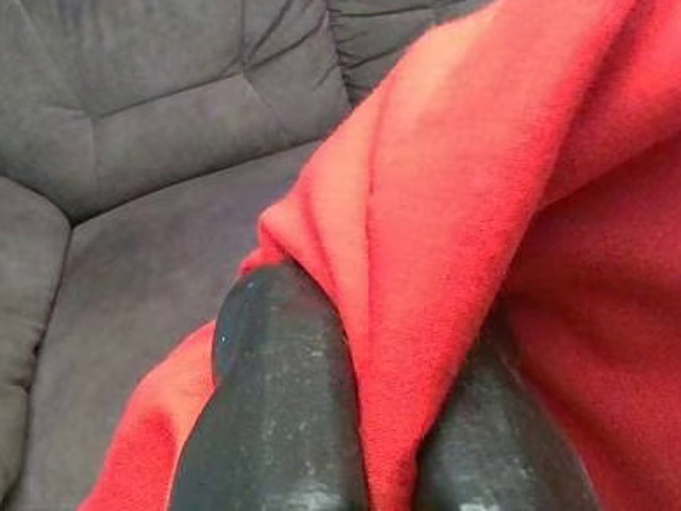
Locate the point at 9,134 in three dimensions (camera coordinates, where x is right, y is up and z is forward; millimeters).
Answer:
(-445, 163, 922)

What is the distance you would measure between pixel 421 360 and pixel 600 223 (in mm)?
29

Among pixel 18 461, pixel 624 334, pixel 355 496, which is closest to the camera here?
pixel 355 496

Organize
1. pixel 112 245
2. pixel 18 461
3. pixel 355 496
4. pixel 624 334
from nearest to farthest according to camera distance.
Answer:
pixel 355 496, pixel 624 334, pixel 18 461, pixel 112 245

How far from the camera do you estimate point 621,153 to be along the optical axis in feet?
0.222

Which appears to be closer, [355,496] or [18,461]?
[355,496]

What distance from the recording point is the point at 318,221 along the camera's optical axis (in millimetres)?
79

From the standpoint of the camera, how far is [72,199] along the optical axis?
0.963m

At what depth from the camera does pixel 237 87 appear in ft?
3.193

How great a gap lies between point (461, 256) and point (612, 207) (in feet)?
0.077

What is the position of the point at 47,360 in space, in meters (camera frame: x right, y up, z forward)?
(-0.306, -0.110, 0.723)

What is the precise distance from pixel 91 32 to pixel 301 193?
94.2cm

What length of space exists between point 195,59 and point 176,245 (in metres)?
0.288

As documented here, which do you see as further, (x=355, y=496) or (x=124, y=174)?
(x=124, y=174)

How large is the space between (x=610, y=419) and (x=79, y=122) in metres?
0.959

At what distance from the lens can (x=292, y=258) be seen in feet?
0.284

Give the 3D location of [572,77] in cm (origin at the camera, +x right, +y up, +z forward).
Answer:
(2.0, 1.5, 6.2)

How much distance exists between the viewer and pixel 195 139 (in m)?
0.968

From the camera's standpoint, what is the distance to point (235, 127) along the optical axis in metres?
0.976

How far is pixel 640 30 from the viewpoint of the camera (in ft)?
0.216

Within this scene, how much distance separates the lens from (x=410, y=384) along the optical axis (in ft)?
0.200
